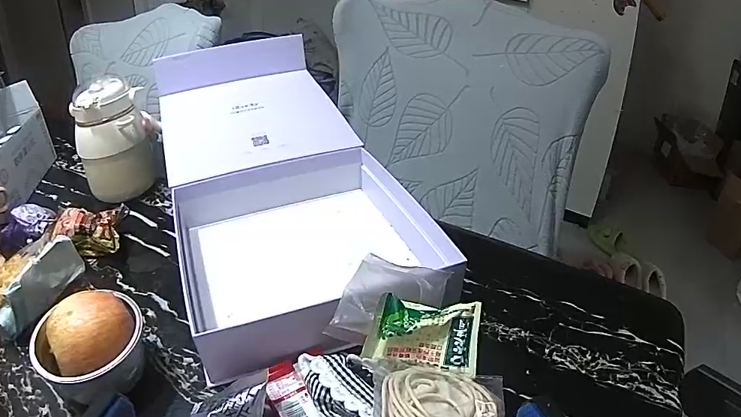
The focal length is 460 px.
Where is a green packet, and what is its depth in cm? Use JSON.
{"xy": [407, 332], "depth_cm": 29.1}
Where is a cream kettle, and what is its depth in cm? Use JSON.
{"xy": [112, 136], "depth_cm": 50.1}
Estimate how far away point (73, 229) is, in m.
0.46
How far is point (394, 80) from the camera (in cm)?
69.9
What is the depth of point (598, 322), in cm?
37.1
